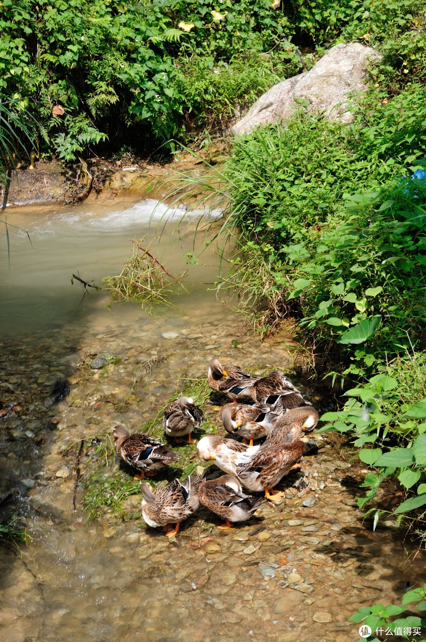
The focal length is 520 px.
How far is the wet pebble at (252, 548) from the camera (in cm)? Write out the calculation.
Opposite edges: (244, 553), (261, 542)
Real size ≈ 13.7 cm
Size in pixels = sqrt((261 - 244)^2 + (553 - 542)^2) = 20 px
Depth = focal length * real size / size in pixels = 520 * 13.7 / 20 = 356.2 cm
